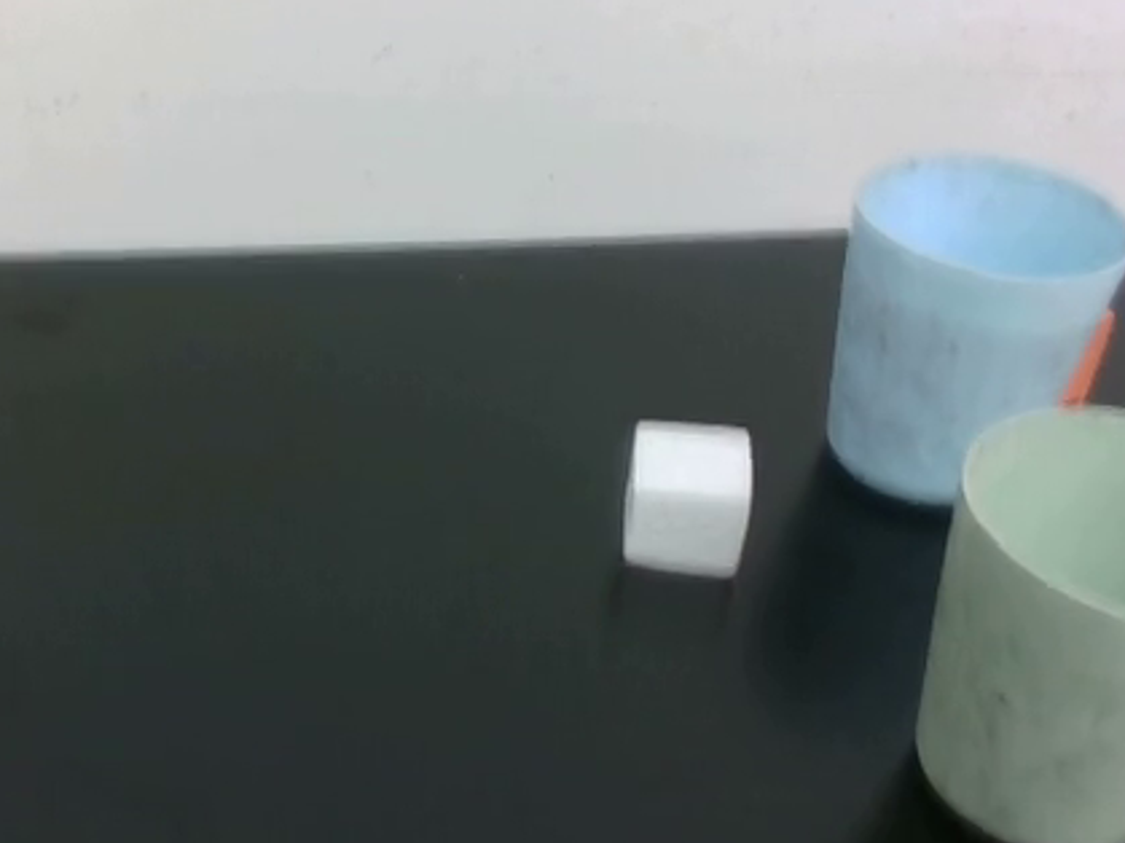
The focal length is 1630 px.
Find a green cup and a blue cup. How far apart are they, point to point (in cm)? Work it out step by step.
Green cup: pixel (1069, 629), depth: about 36.6 cm
Blue cup: pixel (975, 315), depth: about 46.2 cm
Difference in the image plane: about 8.6 cm
Depth difference = 46.2 - 36.6 = 9.6 cm
Straight-line distance = sqrt(difference in the image plane^2 + depth difference^2) = sqrt(8.6^2 + 9.6^2) = 12.9 cm
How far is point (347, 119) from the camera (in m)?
0.612
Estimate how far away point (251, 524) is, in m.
0.499
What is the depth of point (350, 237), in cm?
64.5
